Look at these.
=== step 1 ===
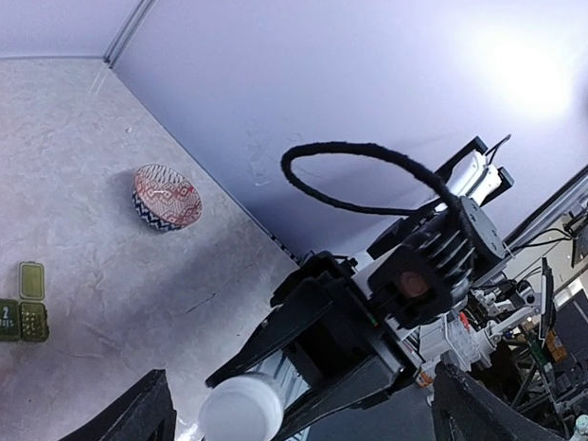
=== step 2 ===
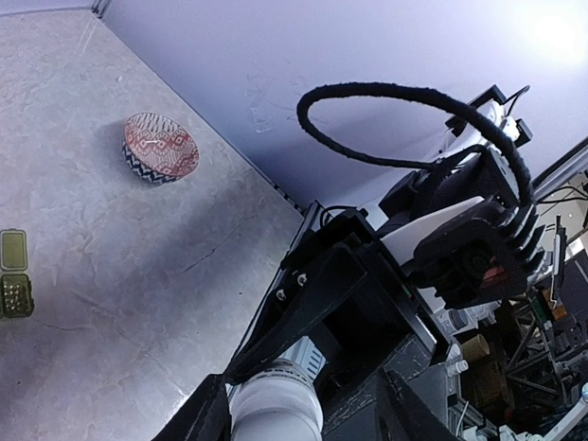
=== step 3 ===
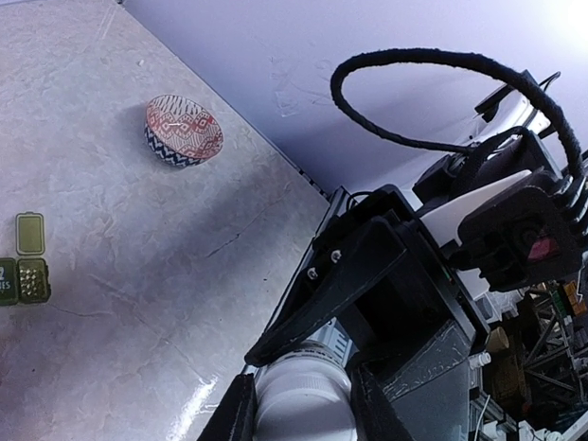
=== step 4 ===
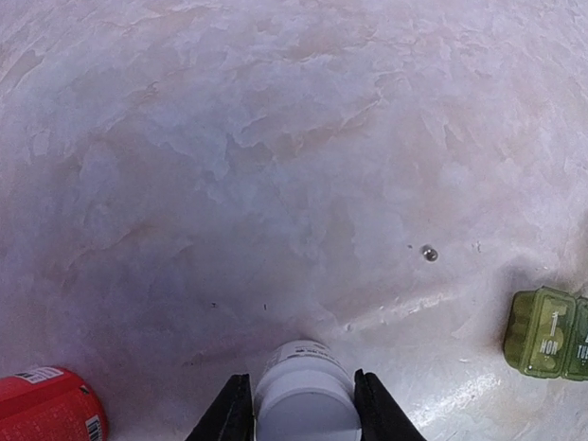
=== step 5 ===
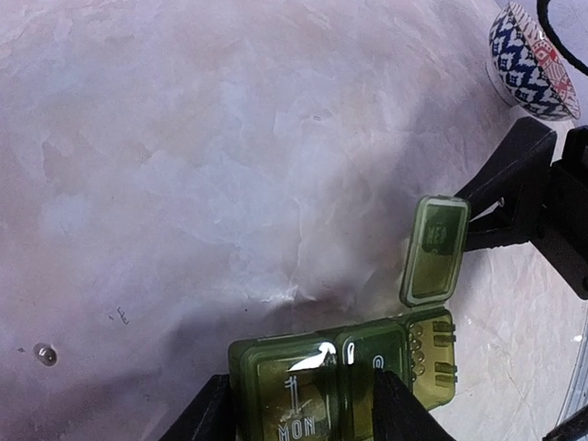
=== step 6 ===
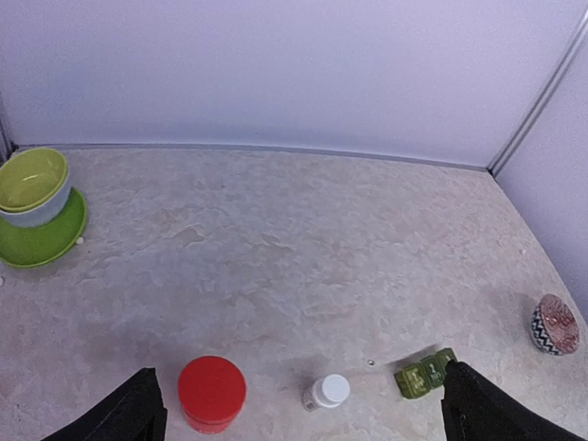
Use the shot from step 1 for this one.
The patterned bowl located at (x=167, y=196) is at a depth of 0.519 metres.
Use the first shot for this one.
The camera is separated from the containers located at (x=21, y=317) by 0.235 metres.
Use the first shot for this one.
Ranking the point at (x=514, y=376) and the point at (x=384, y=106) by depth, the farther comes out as the point at (x=514, y=376).
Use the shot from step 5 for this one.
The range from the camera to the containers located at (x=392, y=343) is 0.102 metres.
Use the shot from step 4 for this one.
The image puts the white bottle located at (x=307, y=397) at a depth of 0.077 metres.
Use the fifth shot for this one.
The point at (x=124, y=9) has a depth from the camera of 0.113 metres.
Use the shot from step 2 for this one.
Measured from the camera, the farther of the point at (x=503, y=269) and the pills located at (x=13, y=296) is the pills located at (x=13, y=296).
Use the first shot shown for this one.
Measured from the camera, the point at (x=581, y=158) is 0.543 metres away.
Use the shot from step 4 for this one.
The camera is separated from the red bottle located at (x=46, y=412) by 0.090 metres.
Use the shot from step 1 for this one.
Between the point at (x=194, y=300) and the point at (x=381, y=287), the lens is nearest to the point at (x=381, y=287).
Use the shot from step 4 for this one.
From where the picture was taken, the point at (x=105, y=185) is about 0.148 metres away.
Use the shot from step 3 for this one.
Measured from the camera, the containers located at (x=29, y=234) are 0.238 metres away.
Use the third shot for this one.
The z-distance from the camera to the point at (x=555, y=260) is 0.086 metres.
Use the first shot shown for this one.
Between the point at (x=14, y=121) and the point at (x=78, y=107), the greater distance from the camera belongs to the point at (x=78, y=107).
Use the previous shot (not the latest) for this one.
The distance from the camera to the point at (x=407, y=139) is 0.164 metres.
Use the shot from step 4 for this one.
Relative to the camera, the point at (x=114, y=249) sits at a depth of 0.142 metres.
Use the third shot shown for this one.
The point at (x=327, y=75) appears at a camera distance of 0.616 metres.
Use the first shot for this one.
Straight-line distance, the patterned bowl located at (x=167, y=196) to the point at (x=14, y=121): 0.293 metres.
